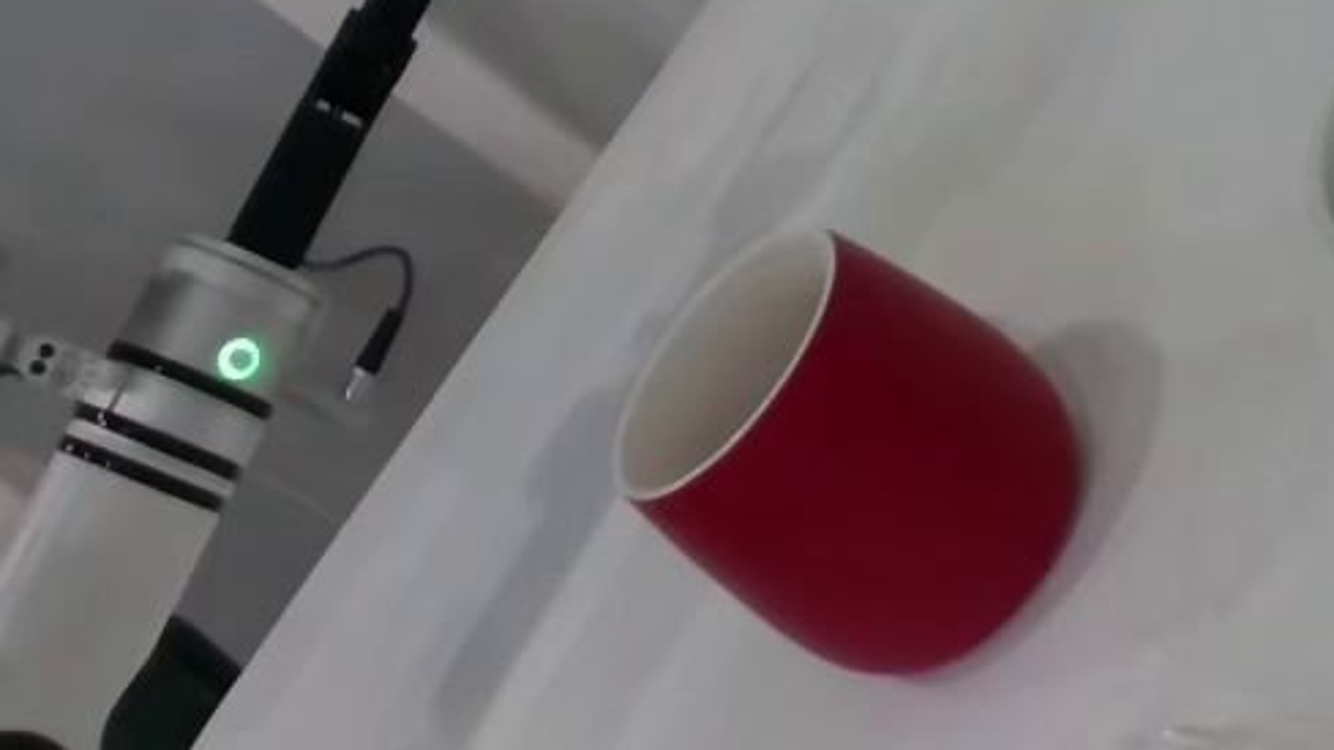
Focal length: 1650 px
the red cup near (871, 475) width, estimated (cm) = 10
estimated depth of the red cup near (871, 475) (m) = 0.34
